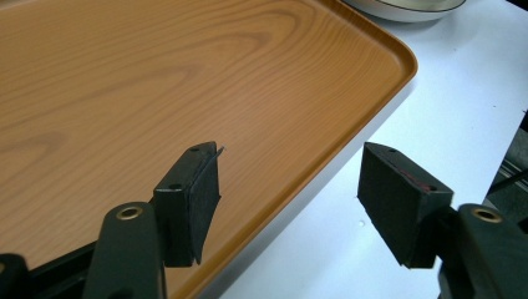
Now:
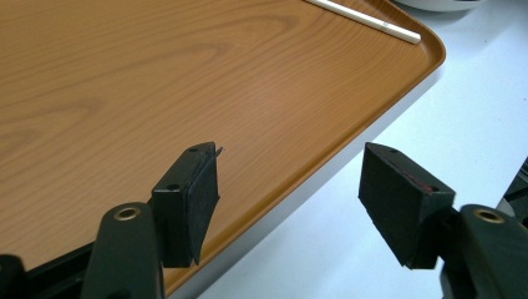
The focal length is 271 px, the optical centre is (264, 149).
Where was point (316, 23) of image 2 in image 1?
[289, 38]
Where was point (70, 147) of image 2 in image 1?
[25, 190]
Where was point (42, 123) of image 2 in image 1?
out of view
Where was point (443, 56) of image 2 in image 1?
[416, 67]
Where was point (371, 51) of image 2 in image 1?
[345, 65]
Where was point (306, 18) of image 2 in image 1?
[279, 33]
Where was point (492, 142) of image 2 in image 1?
[468, 151]
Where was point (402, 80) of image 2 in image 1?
[378, 93]
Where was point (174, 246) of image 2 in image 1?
on the gripper
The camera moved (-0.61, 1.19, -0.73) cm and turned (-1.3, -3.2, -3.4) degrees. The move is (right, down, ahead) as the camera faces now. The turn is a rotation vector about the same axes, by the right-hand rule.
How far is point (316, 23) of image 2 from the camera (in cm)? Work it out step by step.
In image 1: (289, 38)
Lens distortion: small
Without the rotation = (289, 38) rotated by (1.3, 3.2, 3.4) degrees = (312, 32)
Disparity in y = 32 − 23 = 9 px, too small to triangulate
Depth by eye ≈ 24.6 cm
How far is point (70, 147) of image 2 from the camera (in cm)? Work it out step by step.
In image 1: (25, 190)
Lens distortion: small
Without the rotation = (25, 190) rotated by (1.3, 3.2, 3.4) degrees = (50, 169)
Disparity in y = 169 − 147 = 22 px
Pixels from centre = 169 − 149 = 20 px
Depth = (focal length × move down − pixels from centre × move ahead) / disparity = (271 × 1.19 − 20 × (-0.73)) / 22 = (322.49 − (-14.6)) / 22 = 337.09 / 22 = 15.3 cm
